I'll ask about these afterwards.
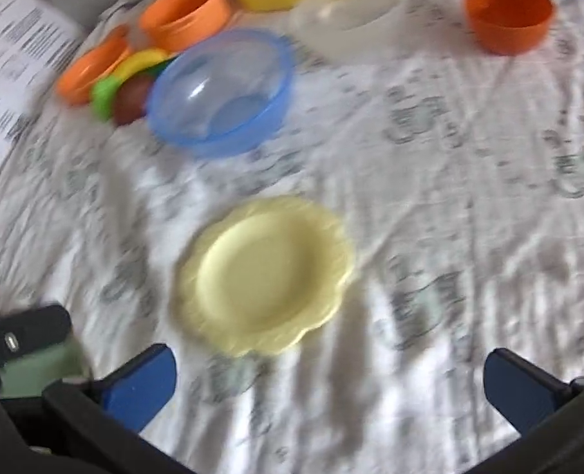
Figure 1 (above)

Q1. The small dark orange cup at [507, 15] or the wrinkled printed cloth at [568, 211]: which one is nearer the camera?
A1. wrinkled printed cloth

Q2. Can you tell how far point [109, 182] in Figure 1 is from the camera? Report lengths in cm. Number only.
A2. 36.2

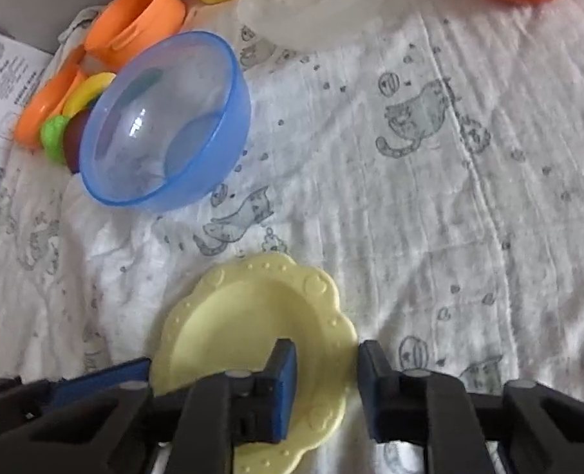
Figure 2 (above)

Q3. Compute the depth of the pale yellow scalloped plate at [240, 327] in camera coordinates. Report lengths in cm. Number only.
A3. 17.9

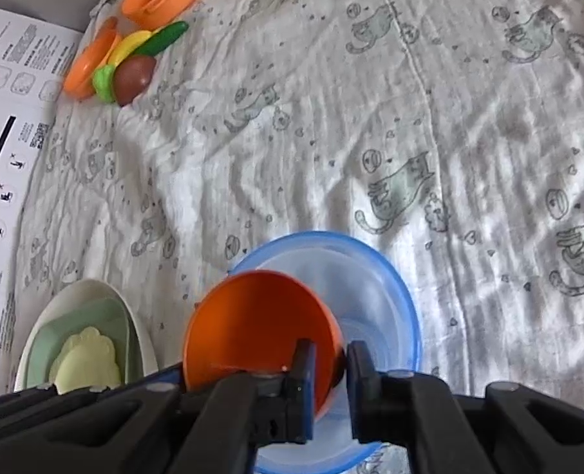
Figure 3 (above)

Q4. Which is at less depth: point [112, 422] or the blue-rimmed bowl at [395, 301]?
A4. point [112, 422]

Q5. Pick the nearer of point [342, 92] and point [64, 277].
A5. point [342, 92]

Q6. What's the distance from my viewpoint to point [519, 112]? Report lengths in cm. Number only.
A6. 22.0

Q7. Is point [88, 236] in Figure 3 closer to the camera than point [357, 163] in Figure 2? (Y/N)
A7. N.

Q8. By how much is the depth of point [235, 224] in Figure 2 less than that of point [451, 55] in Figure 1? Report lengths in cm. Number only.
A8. 8.3

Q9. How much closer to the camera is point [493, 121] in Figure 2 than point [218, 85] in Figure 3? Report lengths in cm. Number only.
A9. 17.1

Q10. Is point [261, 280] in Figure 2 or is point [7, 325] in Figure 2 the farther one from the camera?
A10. point [7, 325] in Figure 2

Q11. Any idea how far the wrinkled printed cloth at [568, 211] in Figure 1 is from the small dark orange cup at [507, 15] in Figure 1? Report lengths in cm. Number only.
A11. 17.3

